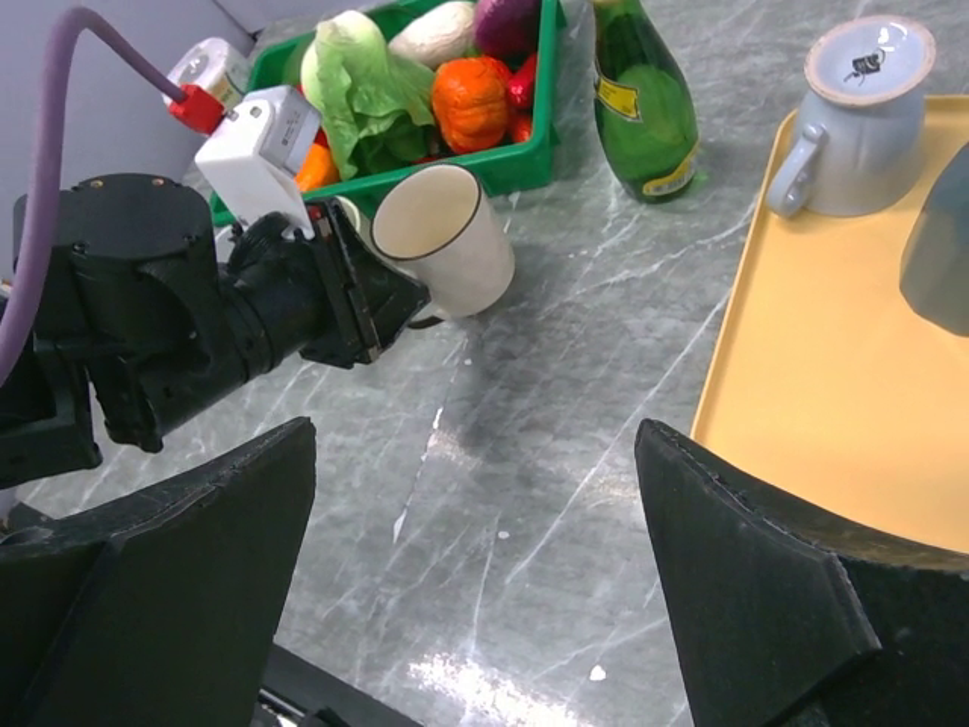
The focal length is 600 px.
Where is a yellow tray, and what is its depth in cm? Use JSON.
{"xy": [836, 393], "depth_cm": 36.9}
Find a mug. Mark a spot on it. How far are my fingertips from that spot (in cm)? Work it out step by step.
Where the fingertips would meet: at (474, 434), depth ≈ 14.9 cm
Mug: at (853, 162), depth ≈ 36.9 cm
Ahead = object depth − fingertip depth = 36.9 − 14.9 = 22.0 cm
Right of the fingertips ≈ 22.9 cm
Down from the fingertips ≈ -14.2 cm
Straight-line distance = √(ahead² + right² + down²) = √(22.0² + 22.9² + (-14.2)²) = 34.8 cm
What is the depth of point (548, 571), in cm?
39.9
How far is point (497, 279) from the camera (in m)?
0.45
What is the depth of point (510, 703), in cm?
37.7
